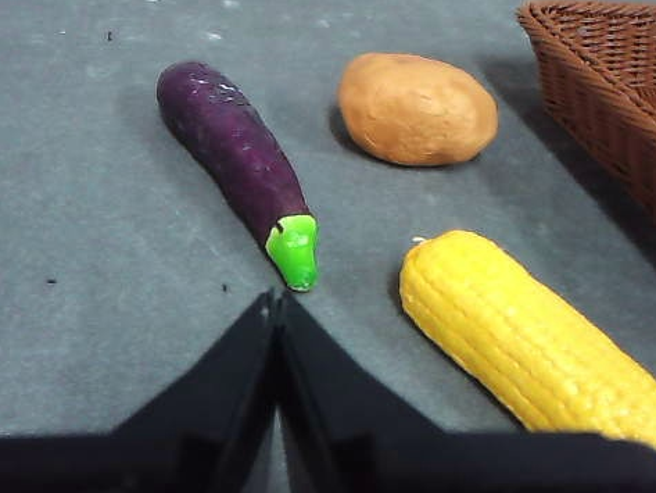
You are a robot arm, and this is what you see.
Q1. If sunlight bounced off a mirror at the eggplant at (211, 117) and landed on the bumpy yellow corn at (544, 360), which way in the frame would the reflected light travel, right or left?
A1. right

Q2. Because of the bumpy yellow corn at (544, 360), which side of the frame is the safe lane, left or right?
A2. left

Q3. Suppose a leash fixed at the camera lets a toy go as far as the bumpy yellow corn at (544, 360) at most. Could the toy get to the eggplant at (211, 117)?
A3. no

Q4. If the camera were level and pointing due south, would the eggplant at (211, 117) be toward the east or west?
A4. east

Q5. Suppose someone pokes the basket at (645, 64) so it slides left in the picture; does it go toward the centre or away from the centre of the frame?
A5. toward the centre

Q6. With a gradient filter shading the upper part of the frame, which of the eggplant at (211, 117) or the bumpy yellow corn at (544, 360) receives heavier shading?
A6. the eggplant

